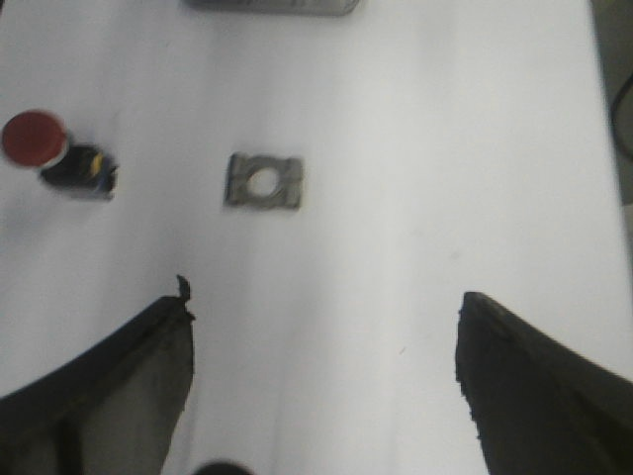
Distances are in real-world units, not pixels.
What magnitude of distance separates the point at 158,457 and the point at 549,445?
0.072 meters

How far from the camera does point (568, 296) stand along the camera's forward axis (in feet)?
1.031

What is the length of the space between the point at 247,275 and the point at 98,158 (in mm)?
126

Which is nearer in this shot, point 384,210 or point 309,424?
point 309,424

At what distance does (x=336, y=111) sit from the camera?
36.7 cm

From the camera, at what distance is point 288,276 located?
330 mm

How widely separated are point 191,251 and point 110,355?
260 millimetres

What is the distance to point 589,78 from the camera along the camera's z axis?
0.363 meters

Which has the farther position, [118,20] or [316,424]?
[118,20]

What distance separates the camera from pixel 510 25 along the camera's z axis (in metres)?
0.383

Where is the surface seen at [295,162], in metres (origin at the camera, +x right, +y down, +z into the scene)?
(-0.016, -0.037, 0.343)

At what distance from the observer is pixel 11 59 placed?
1.307 feet

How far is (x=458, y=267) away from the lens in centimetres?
32.5

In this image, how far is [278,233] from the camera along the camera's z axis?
0.340 meters

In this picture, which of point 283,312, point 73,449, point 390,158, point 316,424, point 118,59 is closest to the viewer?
point 73,449

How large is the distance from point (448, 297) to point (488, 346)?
23.0 centimetres

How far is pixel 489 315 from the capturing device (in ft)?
0.322

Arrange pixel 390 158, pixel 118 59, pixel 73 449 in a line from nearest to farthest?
pixel 73 449 → pixel 390 158 → pixel 118 59

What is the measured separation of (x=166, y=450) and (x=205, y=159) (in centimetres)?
28.0

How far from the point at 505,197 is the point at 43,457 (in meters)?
0.325

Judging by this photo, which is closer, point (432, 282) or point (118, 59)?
point (432, 282)

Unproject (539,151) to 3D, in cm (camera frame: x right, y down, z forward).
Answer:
(15.8, -4.5, 34.7)

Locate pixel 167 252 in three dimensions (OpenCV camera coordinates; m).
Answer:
(-0.105, 0.026, 0.340)
